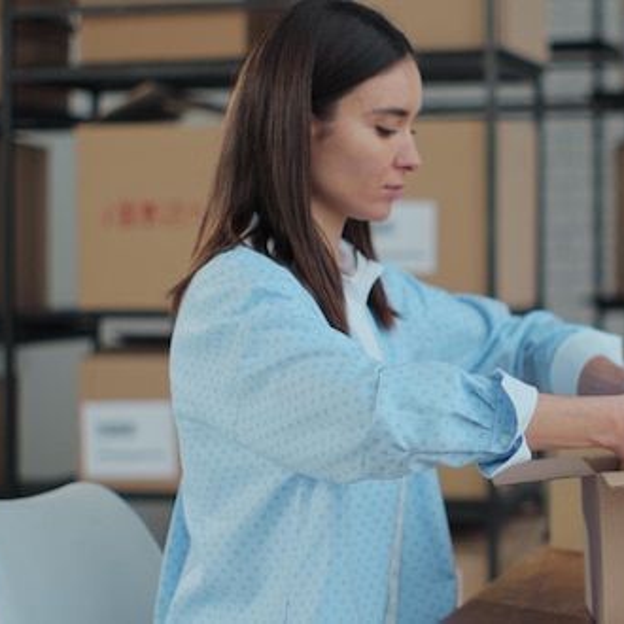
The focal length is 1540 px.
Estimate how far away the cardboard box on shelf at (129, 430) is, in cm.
327.5
